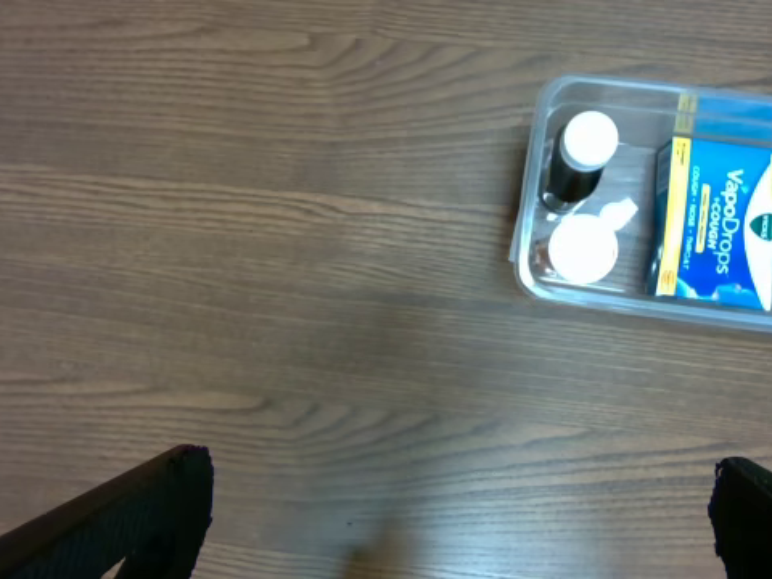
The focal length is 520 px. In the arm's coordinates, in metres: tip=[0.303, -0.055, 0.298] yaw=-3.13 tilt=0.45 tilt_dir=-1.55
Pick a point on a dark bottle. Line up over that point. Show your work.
Dark bottle: pixel (589, 135)
Going straight down, the gripper lands at: (460, 331)
Gap right in the image ~ 0.070 m
Gap up in the image ~ 0.117 m
Image right, in the arm's axes = (cos(yaw), sin(yaw)) = (cos(-3.13), sin(-3.13)) = (-1.000, -0.012)
Image up, in the arm's axes = (-sin(yaw), cos(yaw)) = (0.012, -1.000)
Move = gap right * image right + gap up * image up = 0.070 * (-1.000, -0.012) + 0.117 * (0.012, -1.000) = (-0.069, -0.118) m
New position = tip + move = (0.303, -0.055) + (-0.069, -0.118) = (0.234, -0.173) m
Length of the move = sqrt((-0.069)**2 + (-0.118)**2) = 0.137 m
Already lined up (within 0.02 m)? 0.137 >= 0.02, so no
